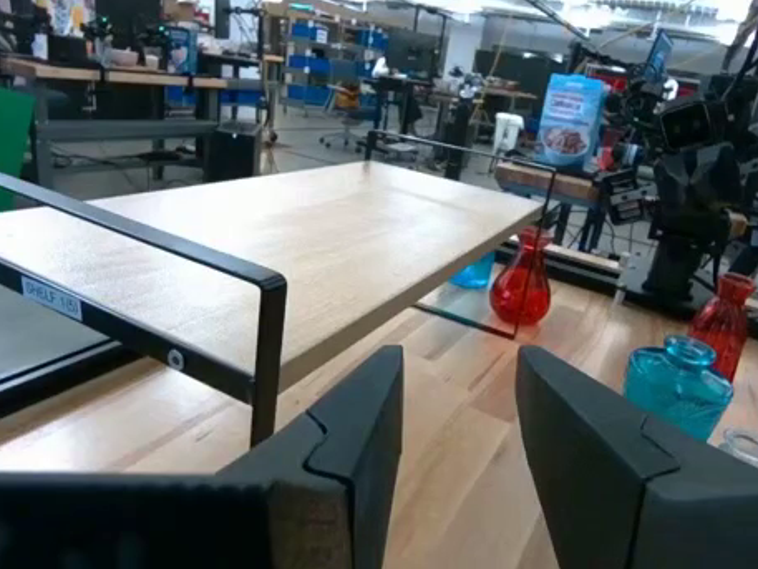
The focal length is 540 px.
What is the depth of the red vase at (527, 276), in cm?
60.8
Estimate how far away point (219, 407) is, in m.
0.389
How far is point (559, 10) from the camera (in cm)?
345.9
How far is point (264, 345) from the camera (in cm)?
16.4
